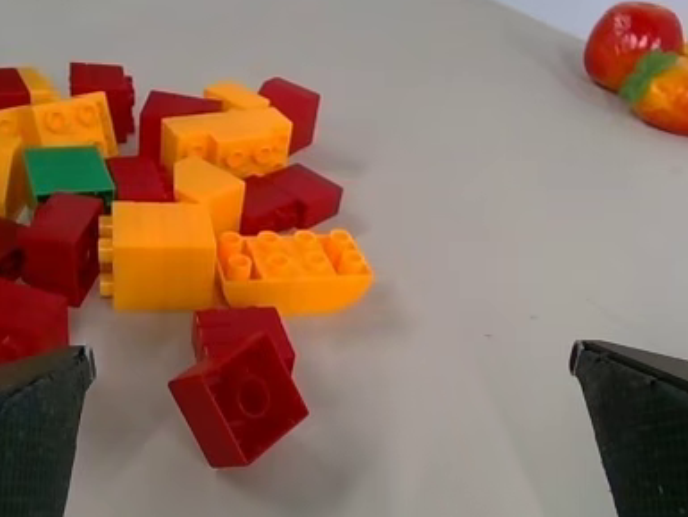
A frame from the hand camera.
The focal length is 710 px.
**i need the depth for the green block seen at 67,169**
Maybe 280 mm.

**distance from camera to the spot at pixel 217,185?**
Maybe 290 mm.

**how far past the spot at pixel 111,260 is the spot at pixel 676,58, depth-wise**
295 mm.

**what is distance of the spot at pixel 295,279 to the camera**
Its depth is about 265 mm.

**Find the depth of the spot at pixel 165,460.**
Depth: 209 mm.

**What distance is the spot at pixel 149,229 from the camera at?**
About 255 mm.

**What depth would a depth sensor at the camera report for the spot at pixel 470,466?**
Depth: 231 mm.

